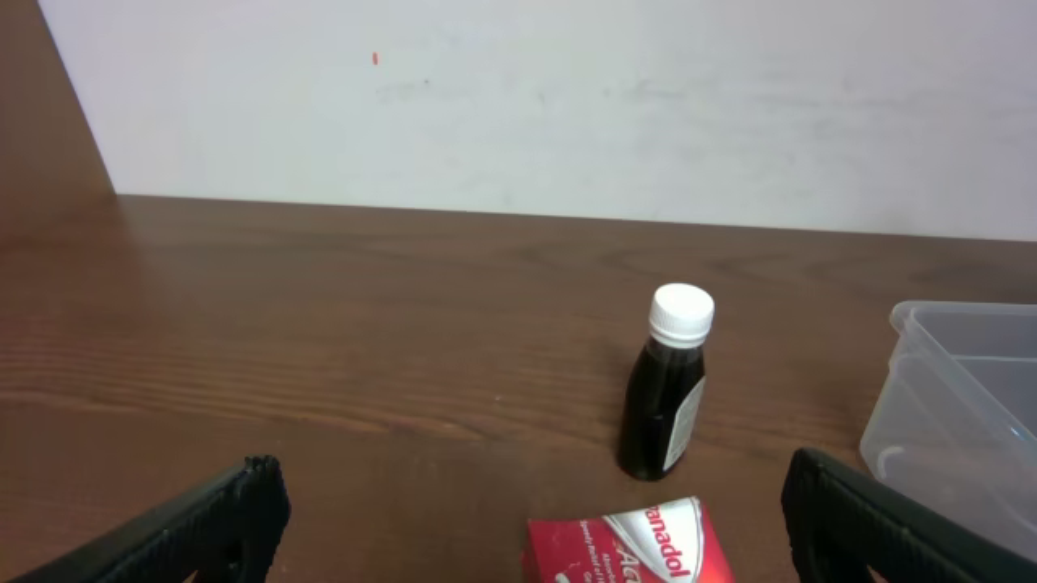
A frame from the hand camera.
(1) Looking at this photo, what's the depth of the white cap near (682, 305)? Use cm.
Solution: Close to 25.6 centimetres.
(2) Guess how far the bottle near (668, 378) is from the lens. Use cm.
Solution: It's 26.8 centimetres away.
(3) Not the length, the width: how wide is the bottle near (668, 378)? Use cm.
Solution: It's about 3.8 centimetres across.
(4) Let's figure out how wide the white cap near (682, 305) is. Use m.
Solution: I'd estimate 0.029 metres.
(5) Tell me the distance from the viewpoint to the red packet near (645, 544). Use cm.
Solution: 22.9 centimetres from the camera.
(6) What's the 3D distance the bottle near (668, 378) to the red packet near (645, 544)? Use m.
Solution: Looks like 0.080 metres.
